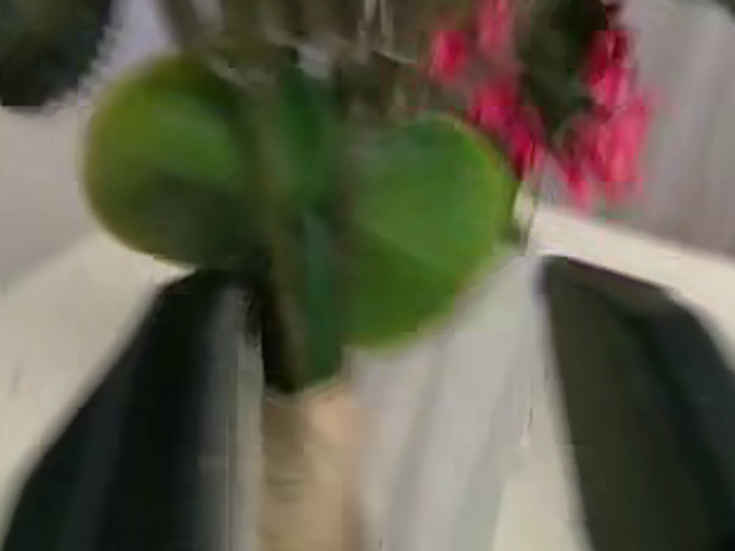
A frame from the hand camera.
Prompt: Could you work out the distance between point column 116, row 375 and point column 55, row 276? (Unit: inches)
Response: 15.6 in

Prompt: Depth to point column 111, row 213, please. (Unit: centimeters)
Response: 12.2 cm

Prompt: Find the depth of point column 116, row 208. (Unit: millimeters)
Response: 120 mm

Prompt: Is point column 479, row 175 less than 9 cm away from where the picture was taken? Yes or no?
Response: no

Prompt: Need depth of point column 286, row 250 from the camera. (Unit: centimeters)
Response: 10.5 cm

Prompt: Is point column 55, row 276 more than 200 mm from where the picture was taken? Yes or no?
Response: yes

